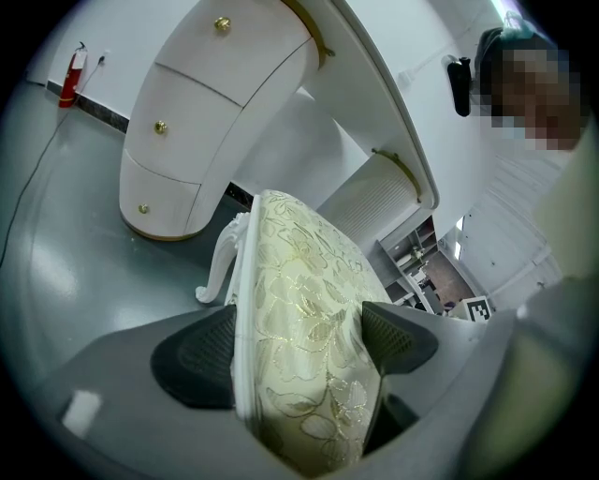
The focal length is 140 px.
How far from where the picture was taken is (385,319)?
0.205 ft

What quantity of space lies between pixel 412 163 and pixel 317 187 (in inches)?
22.43

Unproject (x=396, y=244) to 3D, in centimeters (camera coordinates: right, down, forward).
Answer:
(91.8, 5.2, 118.2)

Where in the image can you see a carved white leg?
[218,268]

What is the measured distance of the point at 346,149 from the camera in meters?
0.732

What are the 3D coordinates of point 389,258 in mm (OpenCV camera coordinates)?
(814, 176, 1138)

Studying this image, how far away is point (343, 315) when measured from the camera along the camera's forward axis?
91 mm

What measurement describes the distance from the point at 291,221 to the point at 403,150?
0.503 metres

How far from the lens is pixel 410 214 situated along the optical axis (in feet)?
3.716

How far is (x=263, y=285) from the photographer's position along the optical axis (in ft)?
0.260

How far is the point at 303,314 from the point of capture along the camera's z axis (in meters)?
0.075

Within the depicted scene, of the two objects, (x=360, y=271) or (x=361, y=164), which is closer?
(x=360, y=271)

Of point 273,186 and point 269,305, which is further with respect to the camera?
point 273,186

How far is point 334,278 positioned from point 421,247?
5.981 feet

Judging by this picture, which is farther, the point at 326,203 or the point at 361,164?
the point at 361,164

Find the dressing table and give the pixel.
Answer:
[220,112]

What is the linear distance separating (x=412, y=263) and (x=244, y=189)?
2.032 meters

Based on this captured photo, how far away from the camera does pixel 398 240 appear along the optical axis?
117.4cm

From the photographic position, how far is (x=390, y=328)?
0.058 metres
